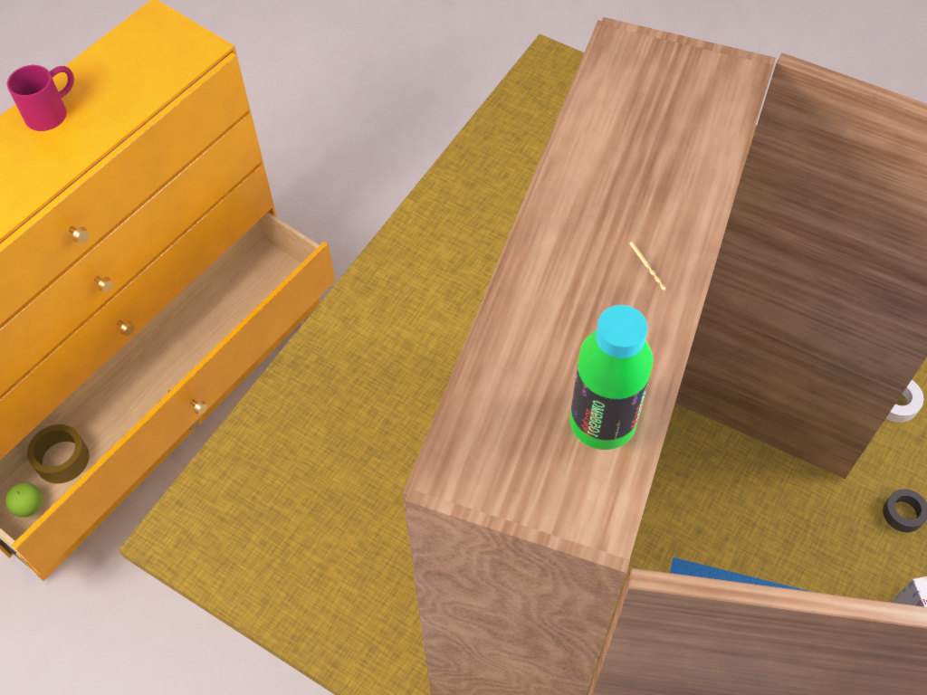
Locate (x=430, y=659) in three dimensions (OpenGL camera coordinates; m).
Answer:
(-0.032, -0.298, -1.073)

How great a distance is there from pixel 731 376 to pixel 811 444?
5.56 inches

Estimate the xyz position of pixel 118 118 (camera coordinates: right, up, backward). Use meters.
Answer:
(-0.563, 0.374, -1.833)

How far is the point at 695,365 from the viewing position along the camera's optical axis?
138.5cm

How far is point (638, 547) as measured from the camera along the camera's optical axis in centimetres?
138.0

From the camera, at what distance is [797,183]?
41.71 inches

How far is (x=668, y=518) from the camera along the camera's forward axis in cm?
139.9

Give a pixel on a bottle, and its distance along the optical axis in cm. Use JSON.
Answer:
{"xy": [611, 379], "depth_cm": 69.5}

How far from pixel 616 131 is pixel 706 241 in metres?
0.128

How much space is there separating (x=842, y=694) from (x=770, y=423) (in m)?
0.586

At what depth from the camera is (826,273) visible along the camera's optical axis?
3.735 ft

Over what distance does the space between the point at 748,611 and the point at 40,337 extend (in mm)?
1481

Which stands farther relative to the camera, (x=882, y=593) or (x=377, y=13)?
(x=377, y=13)

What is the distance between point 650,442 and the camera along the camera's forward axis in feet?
2.543

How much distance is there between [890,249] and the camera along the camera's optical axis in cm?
106.7

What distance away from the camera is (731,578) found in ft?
4.453

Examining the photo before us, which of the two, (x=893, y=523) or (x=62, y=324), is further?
(x=62, y=324)

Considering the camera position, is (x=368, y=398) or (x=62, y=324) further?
(x=62, y=324)
